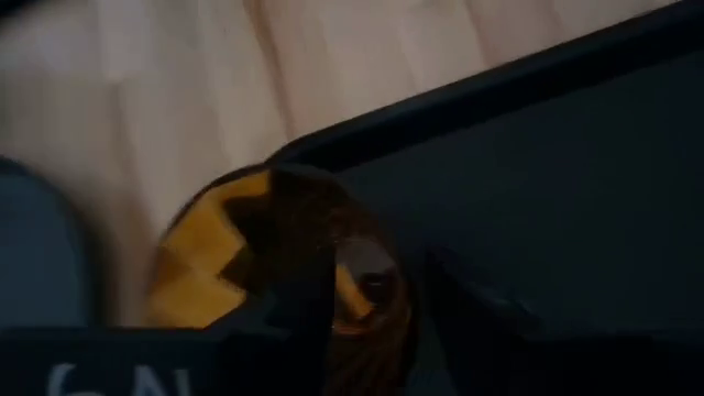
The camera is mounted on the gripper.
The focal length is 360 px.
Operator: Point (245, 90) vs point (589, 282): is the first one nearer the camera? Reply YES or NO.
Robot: NO.
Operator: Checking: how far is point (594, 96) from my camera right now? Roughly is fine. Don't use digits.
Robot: Eighteen centimetres.
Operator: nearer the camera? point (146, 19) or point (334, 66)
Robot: Point (334, 66).
